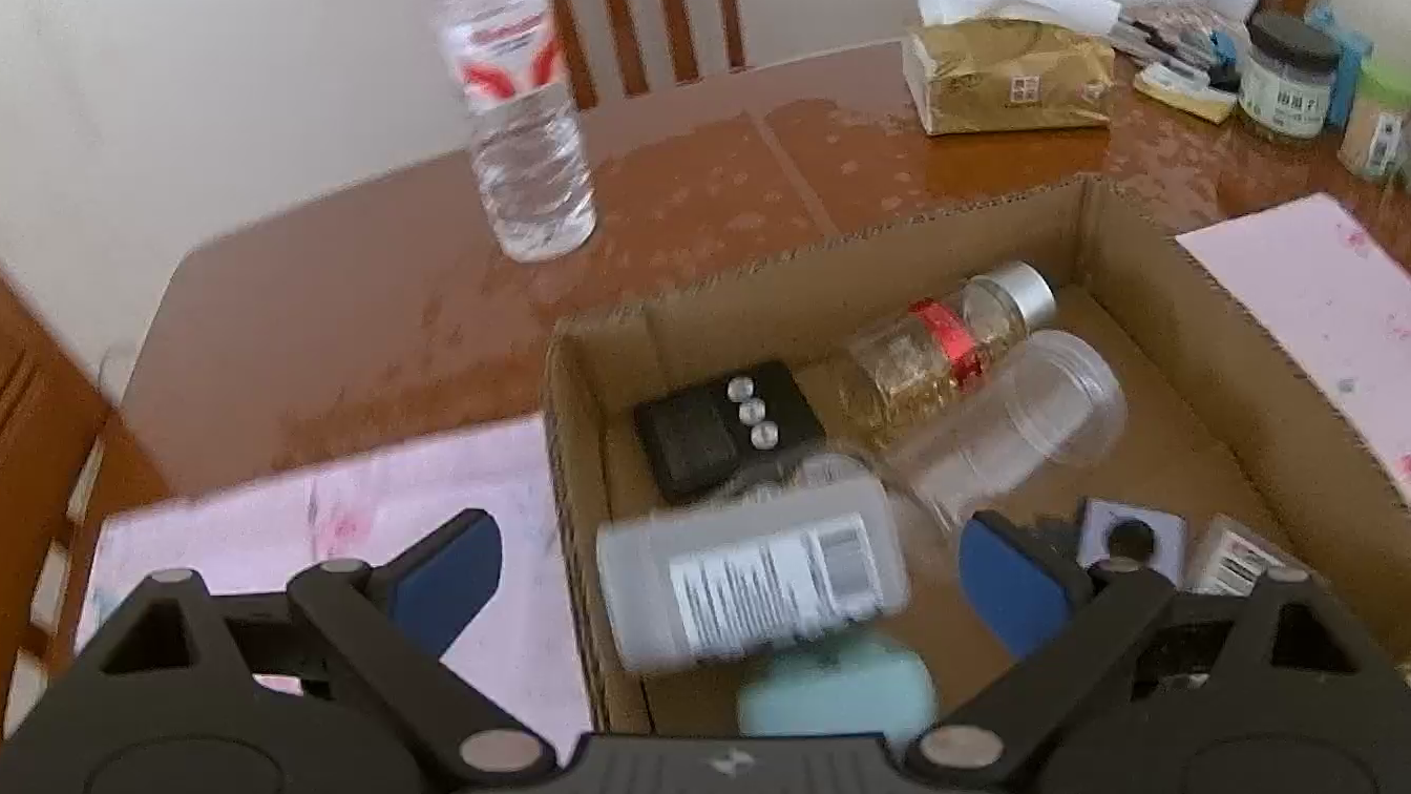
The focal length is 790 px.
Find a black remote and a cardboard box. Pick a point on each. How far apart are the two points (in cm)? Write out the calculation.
Black remote: pixel (725, 426), depth ≈ 30.7 cm
Cardboard box: pixel (1254, 356), depth ≈ 24.0 cm
Difference across the image ≈ 19.5 cm
Depth difference = 30.7 − 24.0 = 6.7 cm
Straight-line distance = √(difference across the image² + depth difference²) = √(19.5² + 6.7²) = 20.6 cm
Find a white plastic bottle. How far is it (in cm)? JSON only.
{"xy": [750, 590], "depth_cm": 20.0}
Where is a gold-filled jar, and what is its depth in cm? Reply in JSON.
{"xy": [941, 343], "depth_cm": 27.9}
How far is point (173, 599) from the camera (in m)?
0.075
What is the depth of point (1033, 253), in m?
0.333
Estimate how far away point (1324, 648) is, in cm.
6.8
